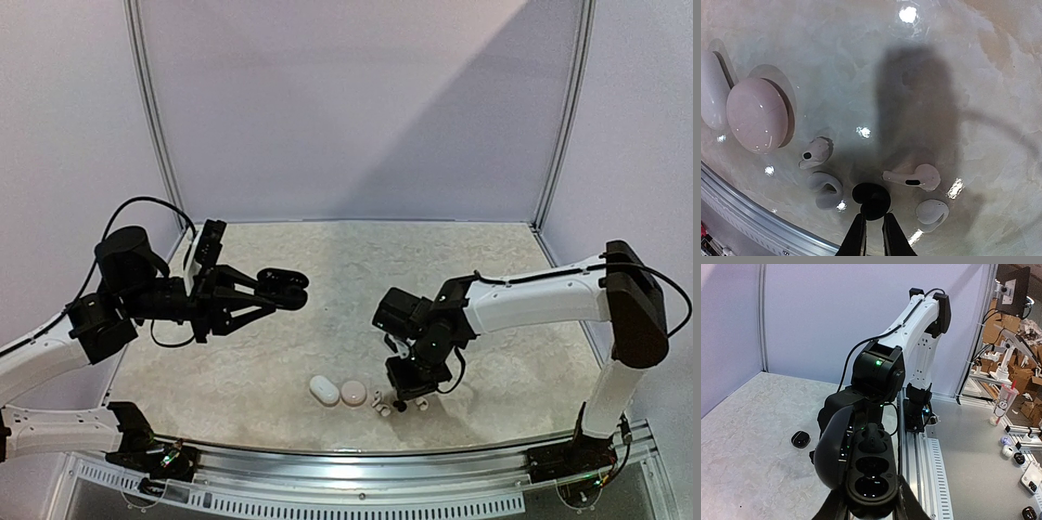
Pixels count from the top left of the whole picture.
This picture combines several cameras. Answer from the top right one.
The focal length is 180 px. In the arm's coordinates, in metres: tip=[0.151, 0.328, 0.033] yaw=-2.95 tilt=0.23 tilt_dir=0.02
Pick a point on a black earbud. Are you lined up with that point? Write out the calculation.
Black earbud: pixel (870, 195)
Going straight down, the gripper lands at: (879, 203)
Gap right in the image ≈ -0.006 m
Gap up in the image ≈ 0.004 m
Image right, in the arm's axes = (cos(yaw), sin(yaw)) = (cos(-2.95), sin(-2.95)) = (-0.982, -0.190)
Image up, in the arm's axes = (-sin(yaw), cos(yaw)) = (0.190, -0.982)
Move = gap right · image right + gap up · image up = -0.006 · (-0.982, -0.190) + 0.004 · (0.190, -0.982) = (0.007, -0.003) m
Goal = tip + move = (0.151, 0.328) + (0.007, -0.003) = (0.158, 0.325) m
Length of the move = √(0.007² + (-0.003)²) = 0.008 m
Lined up (within 0.02 m)? 0.008 < 0.02, so yes
